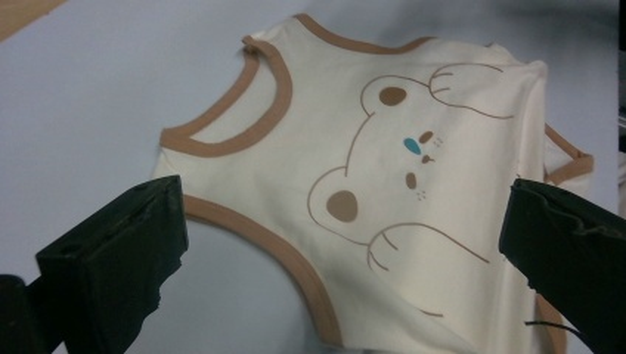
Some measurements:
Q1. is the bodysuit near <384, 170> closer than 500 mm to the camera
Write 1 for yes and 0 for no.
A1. 1

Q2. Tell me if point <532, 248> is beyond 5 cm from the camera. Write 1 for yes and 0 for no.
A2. 1

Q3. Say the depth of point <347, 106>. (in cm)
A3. 25.3 cm

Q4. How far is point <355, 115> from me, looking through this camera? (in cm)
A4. 24.9 cm

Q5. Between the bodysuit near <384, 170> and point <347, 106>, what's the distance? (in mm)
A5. 62 mm

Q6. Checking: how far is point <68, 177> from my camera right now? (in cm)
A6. 21.1 cm

